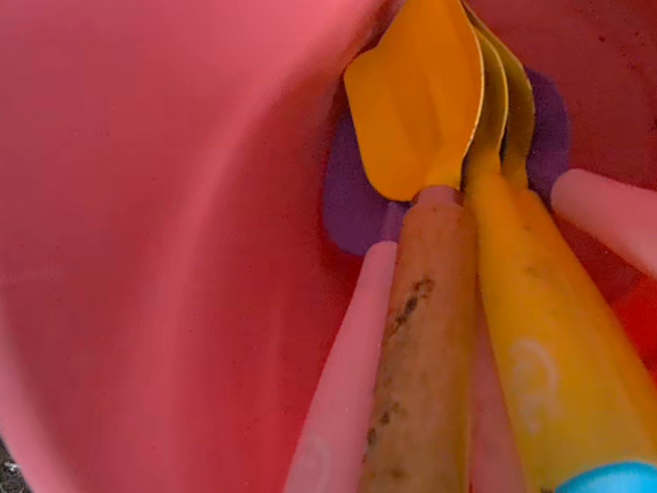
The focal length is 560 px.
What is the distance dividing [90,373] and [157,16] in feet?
0.243

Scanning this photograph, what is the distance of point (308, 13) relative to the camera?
15.5cm

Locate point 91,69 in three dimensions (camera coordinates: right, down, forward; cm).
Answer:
(-4.8, -3.6, 12.8)

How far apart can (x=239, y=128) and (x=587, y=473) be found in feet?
0.389

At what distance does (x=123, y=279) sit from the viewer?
14.2 cm

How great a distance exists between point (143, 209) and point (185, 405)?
0.045m

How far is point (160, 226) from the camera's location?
5.87 inches

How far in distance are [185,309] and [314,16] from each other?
0.081m

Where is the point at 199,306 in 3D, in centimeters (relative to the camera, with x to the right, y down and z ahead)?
(-3.1, 1.4, 15.6)

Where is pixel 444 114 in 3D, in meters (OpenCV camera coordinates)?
(0.029, -0.031, 0.136)

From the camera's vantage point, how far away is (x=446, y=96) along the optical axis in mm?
135

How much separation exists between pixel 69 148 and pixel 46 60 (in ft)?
0.056

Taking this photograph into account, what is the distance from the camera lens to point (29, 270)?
0.127 metres

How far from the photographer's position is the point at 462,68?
0.131 m

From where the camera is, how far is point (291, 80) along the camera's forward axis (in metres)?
0.166

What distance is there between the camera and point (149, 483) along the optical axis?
0.432 ft

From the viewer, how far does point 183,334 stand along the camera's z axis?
0.497ft
